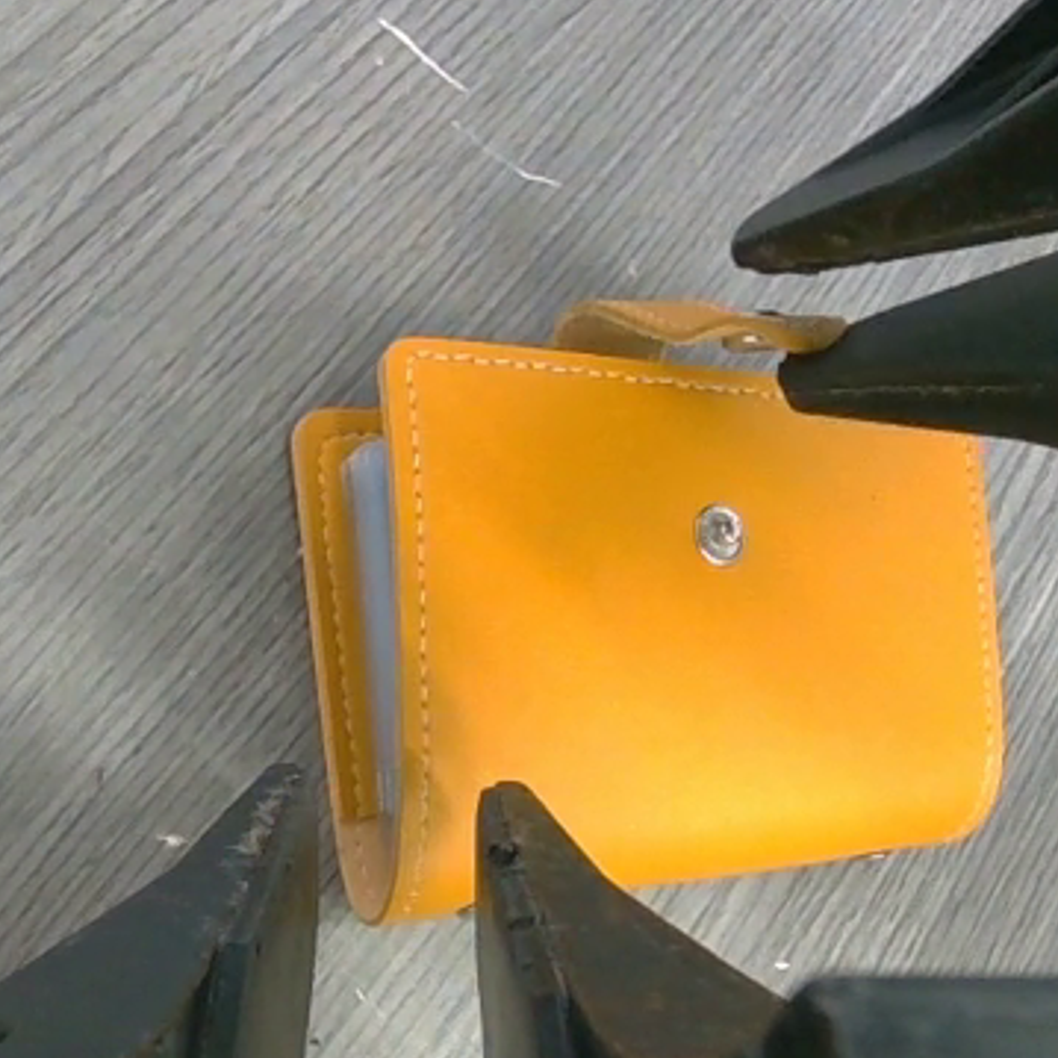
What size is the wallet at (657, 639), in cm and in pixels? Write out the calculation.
Real size: about 8.3 cm
Edges: (611, 305), (690, 878)
Apparent size = sqrt((690 - 611)^2 + (878 - 305)^2) = 578 px
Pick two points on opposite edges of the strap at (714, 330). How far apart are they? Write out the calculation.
Real size: about 4.3 cm
Edges: (555, 330), (844, 330)
Apparent size = 844 - 555 = 289 px
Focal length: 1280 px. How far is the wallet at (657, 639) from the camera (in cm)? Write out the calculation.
Distance = focal length * real size / apparent size = 1280 * 8.3 / 578 = 18.4 cm
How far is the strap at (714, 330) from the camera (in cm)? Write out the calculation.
Distance = focal length * real size / apparent size = 1280 * 4.3 / 289 = 19.0 cm
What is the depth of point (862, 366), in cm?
16.1
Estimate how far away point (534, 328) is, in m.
0.20
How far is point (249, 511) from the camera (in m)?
0.18
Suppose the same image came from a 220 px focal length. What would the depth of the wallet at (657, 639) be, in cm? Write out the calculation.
Distance = focal length * real size / apparent size = 220 * 8.3 / 578 = 3.2 cm
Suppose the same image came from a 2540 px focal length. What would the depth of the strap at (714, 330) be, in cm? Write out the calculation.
Distance = focal length * real size / apparent size = 2540 * 4.3 / 289 = 37.8 cm
